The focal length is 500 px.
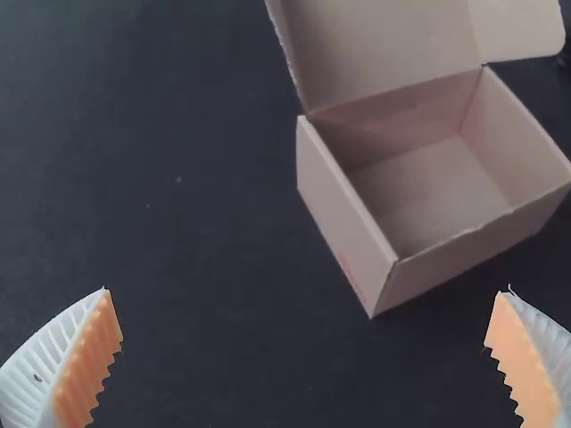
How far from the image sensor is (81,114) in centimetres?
44.8

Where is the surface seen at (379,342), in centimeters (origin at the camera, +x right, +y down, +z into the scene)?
(5.2, 8.6, 34.3)

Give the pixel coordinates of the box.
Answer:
(428, 192)

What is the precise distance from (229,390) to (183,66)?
33.5 cm

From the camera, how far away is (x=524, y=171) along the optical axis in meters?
0.37

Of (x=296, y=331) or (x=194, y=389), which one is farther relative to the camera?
(x=296, y=331)

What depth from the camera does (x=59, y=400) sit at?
0.09m

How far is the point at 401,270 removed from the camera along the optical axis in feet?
0.94

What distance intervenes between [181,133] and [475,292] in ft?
0.96

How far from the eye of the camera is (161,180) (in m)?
0.41

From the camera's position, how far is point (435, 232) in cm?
39.0

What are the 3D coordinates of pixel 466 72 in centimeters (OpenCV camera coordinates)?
(13.0, -12.3, 36.8)

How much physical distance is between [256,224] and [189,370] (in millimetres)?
129

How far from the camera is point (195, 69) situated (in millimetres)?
483

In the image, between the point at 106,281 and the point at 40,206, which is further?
the point at 40,206

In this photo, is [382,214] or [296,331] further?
[382,214]

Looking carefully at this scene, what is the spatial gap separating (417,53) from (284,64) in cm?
18.3

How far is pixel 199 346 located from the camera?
13.21 inches
